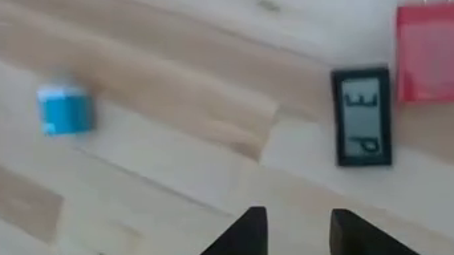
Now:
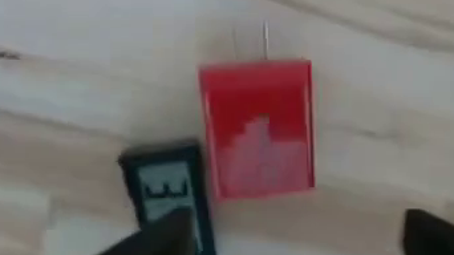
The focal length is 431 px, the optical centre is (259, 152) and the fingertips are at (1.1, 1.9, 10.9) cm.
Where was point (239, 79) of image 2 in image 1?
[426, 13]
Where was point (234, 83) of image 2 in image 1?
[421, 15]
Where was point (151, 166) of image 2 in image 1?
[352, 80]
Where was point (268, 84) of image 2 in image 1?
[448, 17]
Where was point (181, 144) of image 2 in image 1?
[376, 66]
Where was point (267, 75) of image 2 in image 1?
[447, 9]
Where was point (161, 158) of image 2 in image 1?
[360, 74]
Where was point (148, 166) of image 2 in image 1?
[349, 80]
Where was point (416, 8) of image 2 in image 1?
out of view
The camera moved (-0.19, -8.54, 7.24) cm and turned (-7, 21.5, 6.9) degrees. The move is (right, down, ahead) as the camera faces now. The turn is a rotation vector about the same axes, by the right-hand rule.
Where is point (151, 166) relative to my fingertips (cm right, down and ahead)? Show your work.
In image 1: (352, 80)
Lens distortion: small
Corrected for the turn = (352, 80) rotated by (7, -21.5, -6.9) degrees = (176, 24)
Parallax in y = 24 − 166 = -142 px
Pixels from centre = 24 − 152 = -128 px
Depth = (focal length × move down − pixels from centre × move ahead) / parallax = (431 × (-8.54) − (-128) × 7.24) / (-142) = (-3680.74 − (-926.72)) / (-142) = -2754.02 / (-142) = 19.4 cm
Right of the camera = (x − centre x) × depth / focal length = (151 − 259) × 19.4 / 431 = -4.9 cm
Down from the camera = (y − centre y) × depth / focal length = (166 − 152) × 19.4 / 431 = 0.6 cm
Offset = (right, down, depth) − fingertips = (-4.9, 0.6, 19.4) − (1.1, 1.9, 10.9) = (-6.0, -1.3, 8.5) cm
Between the fingers? no
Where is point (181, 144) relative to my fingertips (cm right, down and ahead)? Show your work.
In image 1: (376, 66)
Lens distortion: small
Corrected for the turn = (376, 66) rotated by (7, -21.5, -6.9) degrees = (198, 8)
Parallax in y = 8 − 144 = -136 px
Pixels from centre = 8 − 152 = -144 px
Depth = (focal length × move down − pixels from centre × move ahead) / parallax = (431 × (-8.54) − (-144) × 7.24) / (-136) = (-3680.74 − (-1042.56)) / (-136) = -2638.18 / (-136) = 19.4 cm
Right of the camera = (x − centre x) × depth / focal length = (181 − 259) × 19.4 / 431 = -3.5 cm
Down from the camera = (y − centre y) × depth / focal length = (144 − 152) × 19.4 / 431 = -0.4 cm
Offset = (right, down, depth) − fingertips = (-3.5, -0.4, 19.4) − (1.1, 1.9, 10.9) = (-4.6, -2.3, 8.5) cm
Between the fingers? no
